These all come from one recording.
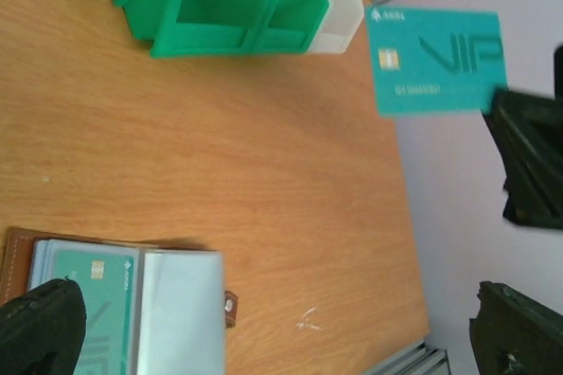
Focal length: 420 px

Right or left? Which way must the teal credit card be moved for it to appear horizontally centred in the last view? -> left
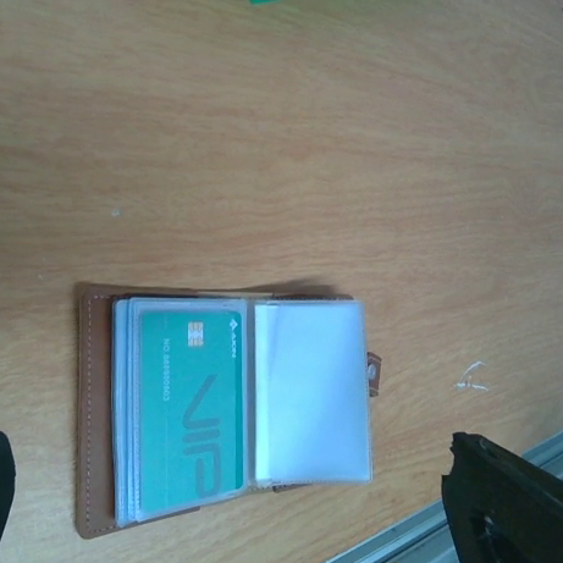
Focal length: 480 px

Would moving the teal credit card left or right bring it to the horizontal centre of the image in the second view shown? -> right
